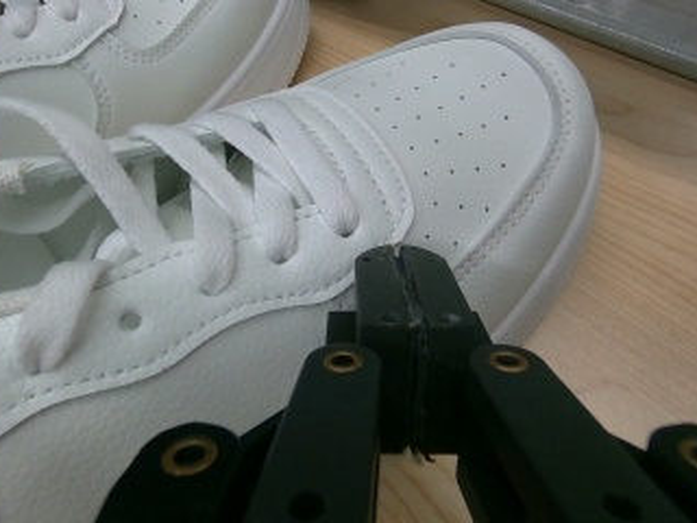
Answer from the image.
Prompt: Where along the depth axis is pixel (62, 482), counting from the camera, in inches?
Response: 3.1 inches

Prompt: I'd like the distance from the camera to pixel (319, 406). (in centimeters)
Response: 6.1 centimeters

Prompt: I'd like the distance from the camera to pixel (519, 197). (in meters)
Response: 0.123 meters

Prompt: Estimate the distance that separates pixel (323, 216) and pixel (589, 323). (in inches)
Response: 4.1 inches

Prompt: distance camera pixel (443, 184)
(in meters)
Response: 0.121 meters

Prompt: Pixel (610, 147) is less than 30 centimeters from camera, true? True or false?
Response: true

